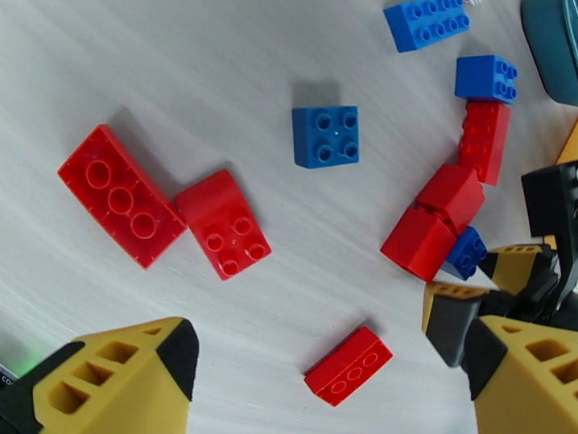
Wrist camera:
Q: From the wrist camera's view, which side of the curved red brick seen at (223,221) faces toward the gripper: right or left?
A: right
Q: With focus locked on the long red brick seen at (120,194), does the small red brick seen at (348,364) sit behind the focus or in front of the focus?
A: behind the focus
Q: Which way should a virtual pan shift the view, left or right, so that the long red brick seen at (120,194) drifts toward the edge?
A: right
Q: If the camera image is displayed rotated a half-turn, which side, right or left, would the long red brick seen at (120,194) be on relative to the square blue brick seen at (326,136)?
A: right
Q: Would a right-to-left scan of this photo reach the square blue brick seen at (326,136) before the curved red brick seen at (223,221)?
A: yes
